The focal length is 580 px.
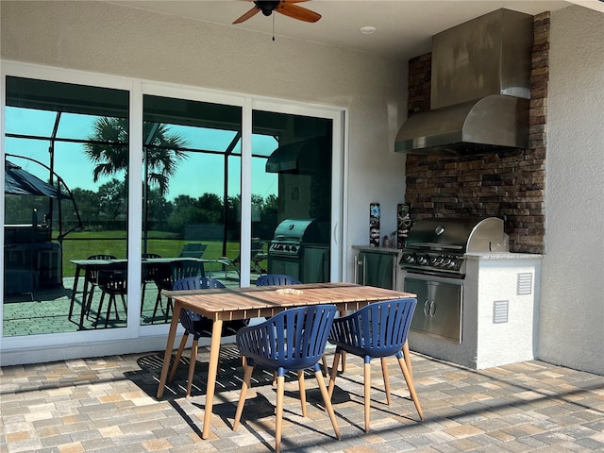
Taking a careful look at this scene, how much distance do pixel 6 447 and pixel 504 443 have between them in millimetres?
2827

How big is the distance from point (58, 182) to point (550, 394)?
441cm

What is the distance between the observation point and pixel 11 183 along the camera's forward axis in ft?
16.2

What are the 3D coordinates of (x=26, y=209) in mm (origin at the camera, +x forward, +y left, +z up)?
(4992, 2366, 150)

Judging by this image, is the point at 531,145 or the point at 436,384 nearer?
the point at 436,384

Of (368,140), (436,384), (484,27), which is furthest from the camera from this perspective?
(368,140)

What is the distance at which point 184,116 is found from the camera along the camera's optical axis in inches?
225

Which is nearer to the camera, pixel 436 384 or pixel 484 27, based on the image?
pixel 436 384

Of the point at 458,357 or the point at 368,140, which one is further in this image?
the point at 368,140

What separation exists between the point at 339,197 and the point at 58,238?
300 cm

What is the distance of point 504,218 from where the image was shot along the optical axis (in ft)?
18.6

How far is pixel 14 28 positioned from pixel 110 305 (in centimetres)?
254

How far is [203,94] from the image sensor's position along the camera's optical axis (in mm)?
5770

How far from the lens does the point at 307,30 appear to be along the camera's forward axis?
586cm

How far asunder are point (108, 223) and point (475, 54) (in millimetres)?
3806

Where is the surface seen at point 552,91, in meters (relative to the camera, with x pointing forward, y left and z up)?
(5.32, -2.30, 1.24)

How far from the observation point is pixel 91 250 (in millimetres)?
5270

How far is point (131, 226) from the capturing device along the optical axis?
5.43m

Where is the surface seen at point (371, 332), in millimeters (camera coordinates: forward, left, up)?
(3613, -432, -661)

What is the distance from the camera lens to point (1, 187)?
4867 millimetres

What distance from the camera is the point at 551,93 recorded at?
17.5 ft

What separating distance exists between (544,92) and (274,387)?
3601 millimetres

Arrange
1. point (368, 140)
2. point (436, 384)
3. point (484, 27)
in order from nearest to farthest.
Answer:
point (436, 384)
point (484, 27)
point (368, 140)
